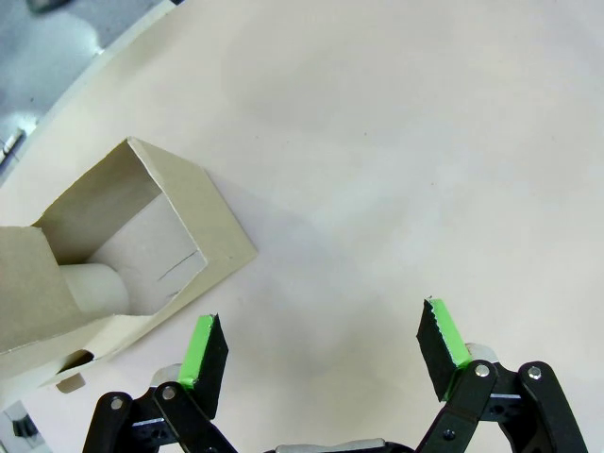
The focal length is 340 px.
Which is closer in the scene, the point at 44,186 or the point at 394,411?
the point at 394,411

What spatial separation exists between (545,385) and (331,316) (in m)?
0.167

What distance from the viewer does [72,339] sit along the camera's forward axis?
144mm

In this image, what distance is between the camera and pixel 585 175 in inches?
8.16

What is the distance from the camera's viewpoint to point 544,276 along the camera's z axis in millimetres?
211

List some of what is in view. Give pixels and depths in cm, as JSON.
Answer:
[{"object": "brown cardboard carrier", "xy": [124, 245], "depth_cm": 25.6}]

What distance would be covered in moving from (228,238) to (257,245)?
1.54 inches

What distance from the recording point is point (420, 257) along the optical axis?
0.225m

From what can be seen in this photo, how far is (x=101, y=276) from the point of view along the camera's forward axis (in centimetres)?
23.7

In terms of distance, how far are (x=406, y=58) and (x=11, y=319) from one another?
0.298 m

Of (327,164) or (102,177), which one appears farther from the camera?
(327,164)

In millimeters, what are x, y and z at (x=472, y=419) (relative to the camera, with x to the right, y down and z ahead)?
(42, 46, 68)

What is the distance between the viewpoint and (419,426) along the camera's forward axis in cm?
21.9

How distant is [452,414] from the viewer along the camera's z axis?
7.1 cm

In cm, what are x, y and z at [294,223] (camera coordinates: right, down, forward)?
(-0.5, -0.6, 23.8)

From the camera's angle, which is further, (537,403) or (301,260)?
(301,260)

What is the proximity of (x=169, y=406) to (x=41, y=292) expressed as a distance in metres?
0.114

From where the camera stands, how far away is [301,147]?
0.240 m
